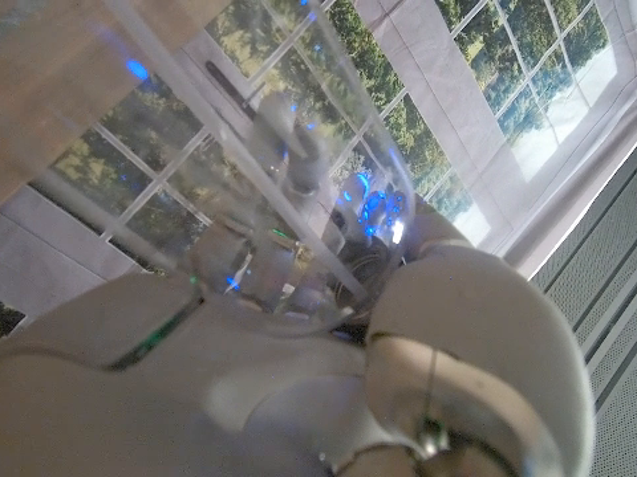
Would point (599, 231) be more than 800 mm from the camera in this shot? Yes.
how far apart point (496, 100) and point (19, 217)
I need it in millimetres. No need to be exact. 898 mm.
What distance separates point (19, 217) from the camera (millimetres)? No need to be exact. 465 mm.
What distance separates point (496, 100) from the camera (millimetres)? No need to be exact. 659 mm.
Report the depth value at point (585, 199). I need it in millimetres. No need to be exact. 762 mm.
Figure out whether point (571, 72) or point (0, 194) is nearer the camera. Point (0, 194).
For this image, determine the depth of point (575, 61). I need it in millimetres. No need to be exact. 699 mm.
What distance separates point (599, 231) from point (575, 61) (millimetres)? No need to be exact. 1065 mm.
